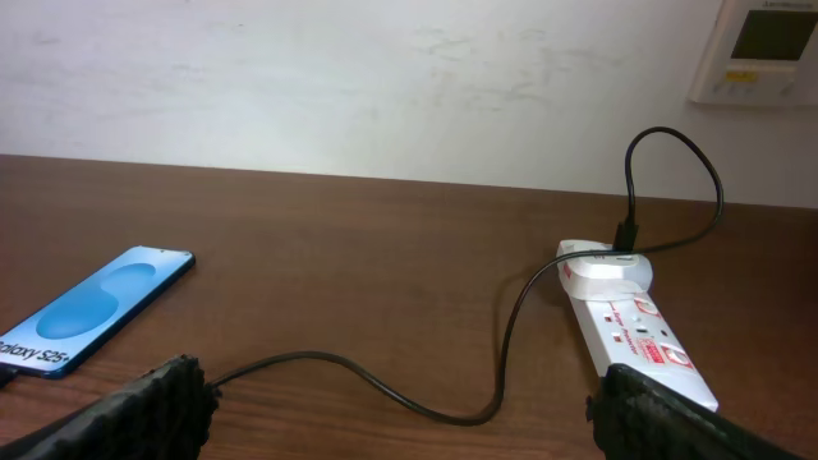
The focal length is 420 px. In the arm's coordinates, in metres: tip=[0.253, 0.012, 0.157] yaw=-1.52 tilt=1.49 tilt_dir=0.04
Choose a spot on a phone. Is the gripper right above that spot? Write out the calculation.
Phone: at (64, 332)
Going straight down, the gripper lands: below the picture
Error right in the picture ≈ -0.260 m
Error up in the picture ≈ 0.170 m
Picture right, in the arm's axes = (cos(yaw), sin(yaw)) = (cos(-1.52), sin(-1.52)) = (0.051, -0.999)
Picture up, in the arm's axes = (-sin(yaw), cos(yaw)) = (0.999, 0.051)
Move = error right × picture right + error up × picture up = -0.260 × (0.051, -0.999) + 0.170 × (0.999, 0.051) = (0.157, 0.268) m
Goal = tip + move = (0.253, 0.012) + (0.157, 0.268) = (0.410, 0.280) m
Distance to move = √(0.157² + 0.268²) = 0.311 m
Lined up (within 0.02 m)? 0.311 ≥ 0.02, so no
